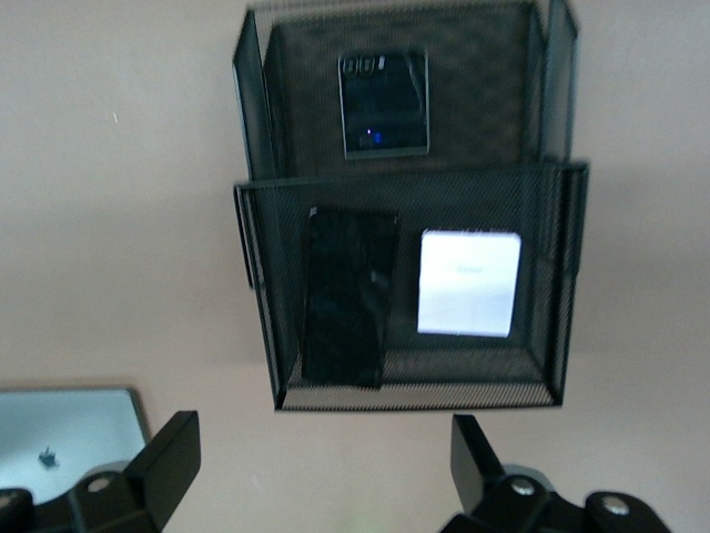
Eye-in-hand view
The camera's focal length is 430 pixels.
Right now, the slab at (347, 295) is 19 cm from the gripper tips.
